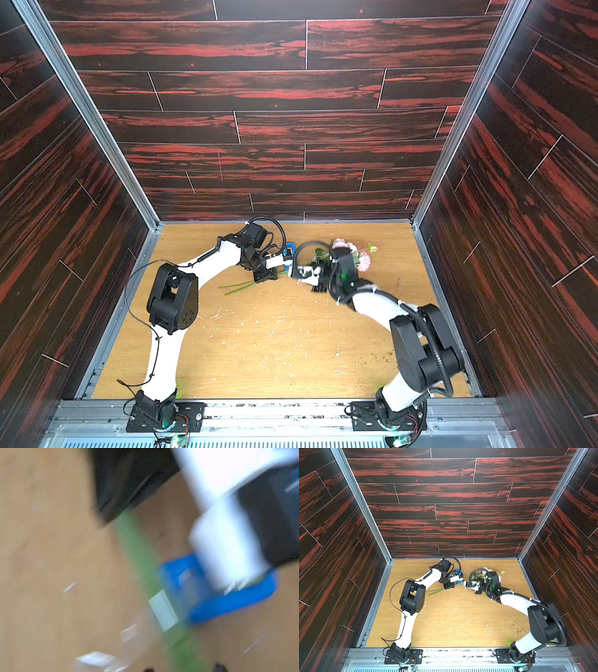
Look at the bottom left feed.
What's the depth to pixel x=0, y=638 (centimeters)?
21 cm
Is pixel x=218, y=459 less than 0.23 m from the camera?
Yes
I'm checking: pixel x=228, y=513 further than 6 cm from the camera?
Yes
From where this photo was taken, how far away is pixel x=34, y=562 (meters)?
0.23 m
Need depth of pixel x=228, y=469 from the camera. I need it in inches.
4 in
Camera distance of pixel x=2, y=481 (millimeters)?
230 mm
